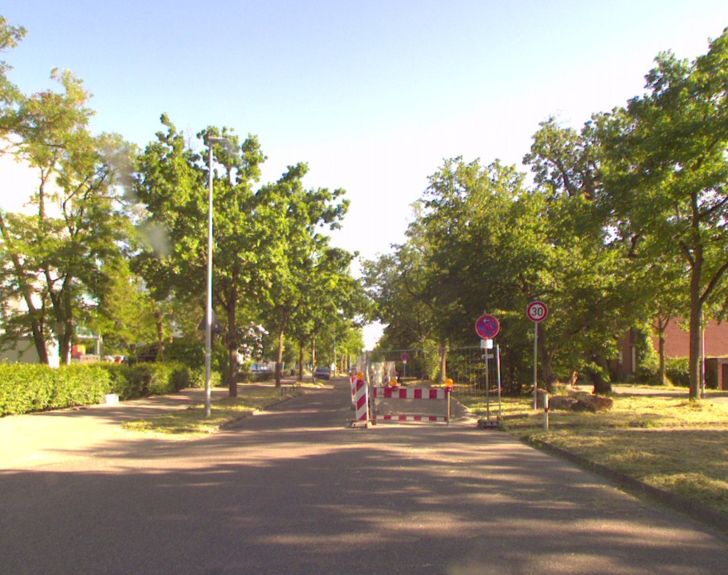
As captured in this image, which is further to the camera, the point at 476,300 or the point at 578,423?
the point at 476,300

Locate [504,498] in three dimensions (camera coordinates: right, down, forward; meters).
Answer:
(1.61, 2.42, 6.78)

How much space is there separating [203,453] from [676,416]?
12.0 m

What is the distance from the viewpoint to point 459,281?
26.0 meters

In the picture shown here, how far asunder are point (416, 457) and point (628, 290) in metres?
15.6

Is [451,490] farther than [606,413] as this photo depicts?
No

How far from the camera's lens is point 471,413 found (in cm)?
1773

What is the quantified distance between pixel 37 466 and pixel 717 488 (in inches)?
391

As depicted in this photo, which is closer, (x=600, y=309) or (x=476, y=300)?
(x=600, y=309)

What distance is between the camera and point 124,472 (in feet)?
28.9

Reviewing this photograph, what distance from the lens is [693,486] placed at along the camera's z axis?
669 centimetres

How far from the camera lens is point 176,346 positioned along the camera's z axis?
38.9 metres

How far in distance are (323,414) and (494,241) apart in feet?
34.0

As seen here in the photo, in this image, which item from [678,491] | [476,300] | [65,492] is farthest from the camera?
[476,300]

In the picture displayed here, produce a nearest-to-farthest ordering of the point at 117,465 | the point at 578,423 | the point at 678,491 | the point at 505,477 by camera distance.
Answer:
1. the point at 678,491
2. the point at 505,477
3. the point at 117,465
4. the point at 578,423

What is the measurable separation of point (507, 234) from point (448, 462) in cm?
1597

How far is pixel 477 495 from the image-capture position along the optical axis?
6.94 m

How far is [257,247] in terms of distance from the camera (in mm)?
24444

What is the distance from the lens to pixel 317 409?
22.4 metres

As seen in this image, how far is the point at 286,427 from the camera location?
614 inches

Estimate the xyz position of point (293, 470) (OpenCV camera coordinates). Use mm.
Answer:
(-1076, 2727, 8672)

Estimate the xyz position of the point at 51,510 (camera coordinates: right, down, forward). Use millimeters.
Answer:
(-3529, 2468, 6218)

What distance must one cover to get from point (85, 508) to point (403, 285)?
130 feet
